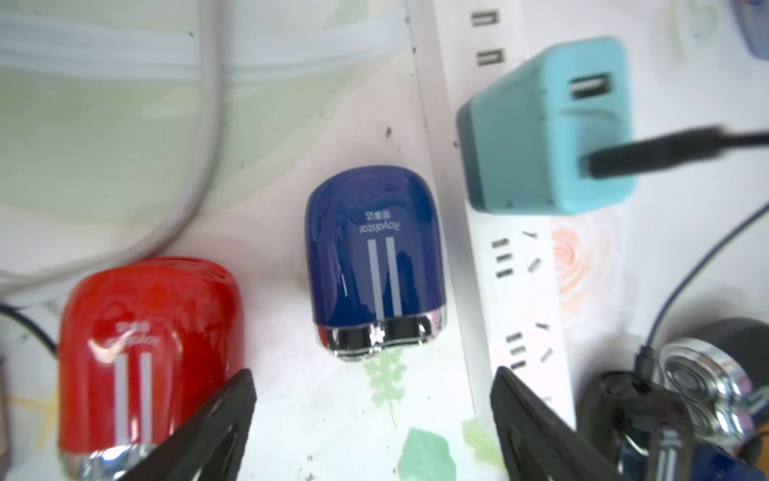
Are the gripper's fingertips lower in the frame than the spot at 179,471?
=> No.
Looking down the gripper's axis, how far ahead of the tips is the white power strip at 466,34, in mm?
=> 70 millimeters from the fingertips.
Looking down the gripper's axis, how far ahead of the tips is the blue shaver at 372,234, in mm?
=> 28 millimeters from the fingertips.
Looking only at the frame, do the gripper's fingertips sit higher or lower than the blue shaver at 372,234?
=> In the frame, the gripper's fingertips appear lower than the blue shaver at 372,234.
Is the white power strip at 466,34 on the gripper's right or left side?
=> Easy: right.
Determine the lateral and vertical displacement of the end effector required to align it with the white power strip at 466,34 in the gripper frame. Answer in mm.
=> It's 37 millimeters to the right and 106 millimeters up.
